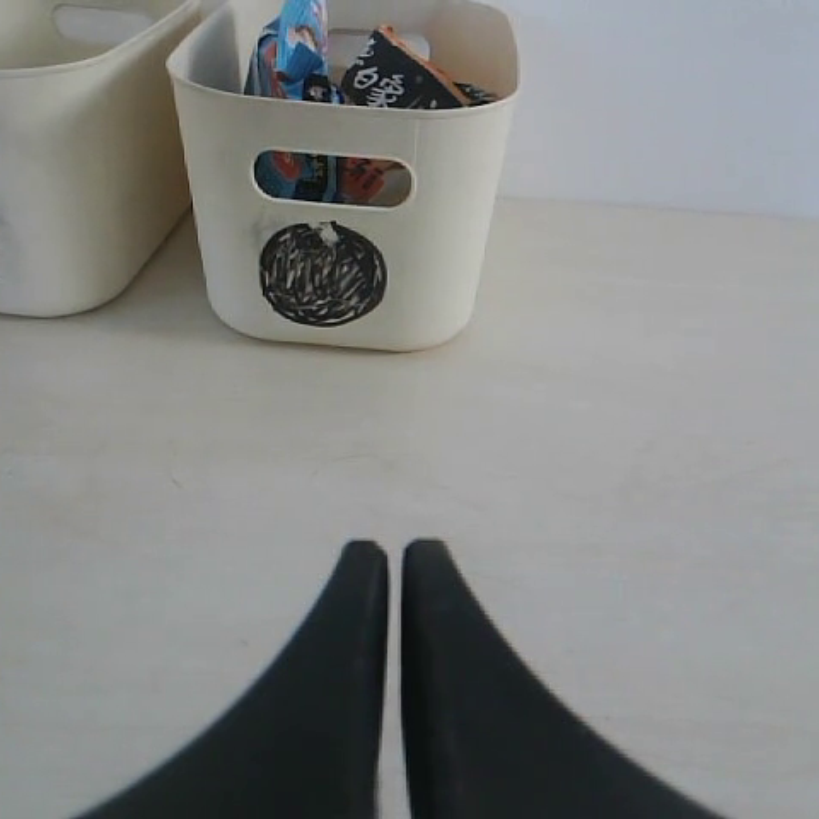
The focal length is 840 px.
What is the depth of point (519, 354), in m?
0.485
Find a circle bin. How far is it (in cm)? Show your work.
Location: (413, 255)
Edge pixels: (190, 175), (499, 175)
Apparent size = 499 - 190 = 309 px
Actual size ≈ 15.6 cm
Depth = focal length · actual size / apparent size = 840 · 15.6 / 309 = 42.4 cm
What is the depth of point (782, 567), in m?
0.363
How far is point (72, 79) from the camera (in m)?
0.408
